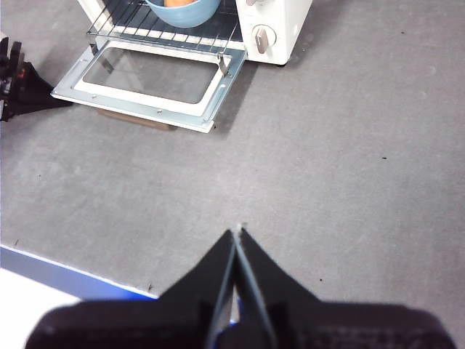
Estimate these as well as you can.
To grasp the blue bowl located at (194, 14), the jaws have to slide left.
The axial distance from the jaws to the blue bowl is 391 mm.
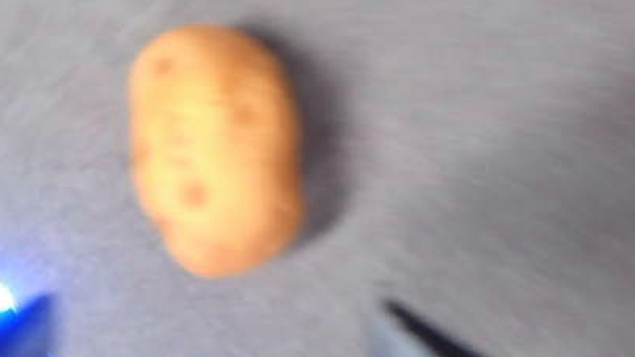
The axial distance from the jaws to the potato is 124 mm.
